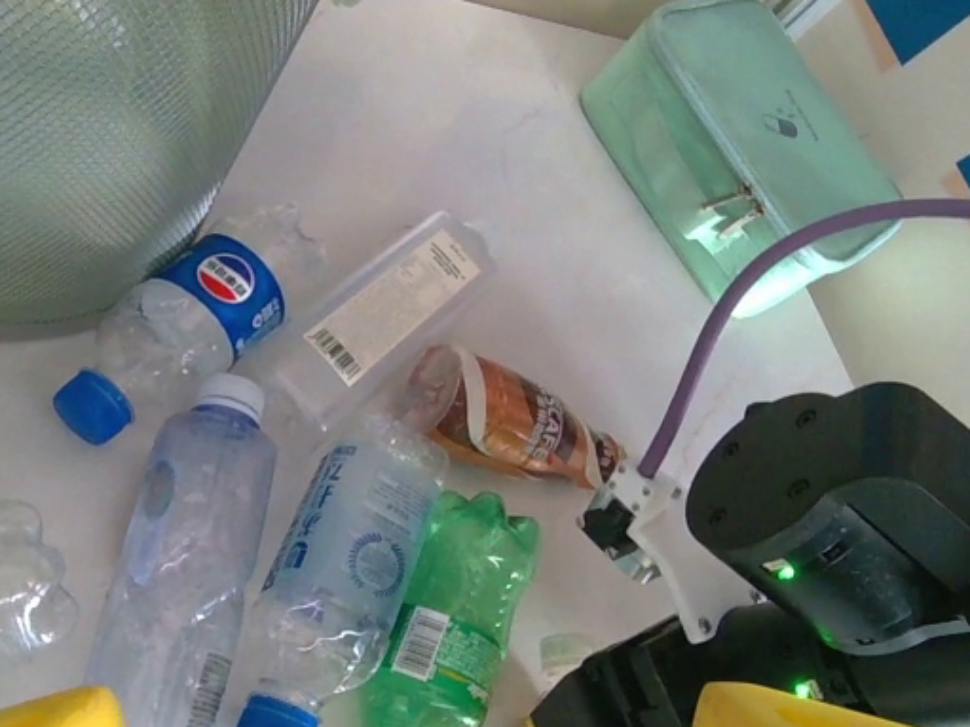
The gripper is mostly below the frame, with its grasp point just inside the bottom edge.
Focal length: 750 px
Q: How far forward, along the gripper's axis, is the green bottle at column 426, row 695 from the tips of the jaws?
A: about 17.7 cm
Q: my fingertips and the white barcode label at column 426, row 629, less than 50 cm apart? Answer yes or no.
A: yes
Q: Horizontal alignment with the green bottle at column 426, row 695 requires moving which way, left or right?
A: right
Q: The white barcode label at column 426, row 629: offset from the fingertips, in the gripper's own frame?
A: 1.1 cm to the right, 14.7 cm down, 19.8 cm forward
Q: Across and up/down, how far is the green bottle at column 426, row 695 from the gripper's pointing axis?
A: 1.0 cm to the right, 16.7 cm down
